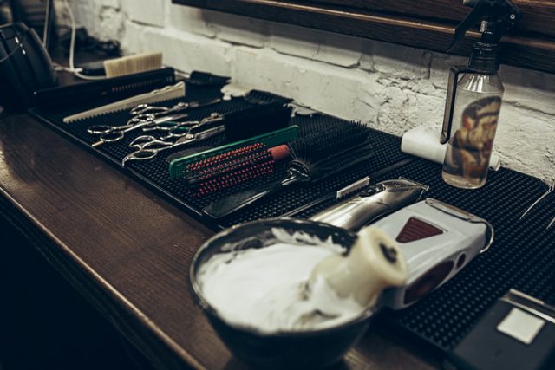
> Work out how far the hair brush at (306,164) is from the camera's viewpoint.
Close to 753 millimetres.
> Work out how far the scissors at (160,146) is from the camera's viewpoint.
Close to 846 millimetres.
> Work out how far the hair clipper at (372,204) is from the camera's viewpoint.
Close to 691 millimetres.
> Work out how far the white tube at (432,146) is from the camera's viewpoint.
Close to 807 millimetres.
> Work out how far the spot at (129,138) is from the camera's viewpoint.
Close to 870 millimetres.
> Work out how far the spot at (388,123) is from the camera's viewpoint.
Close to 915 millimetres.
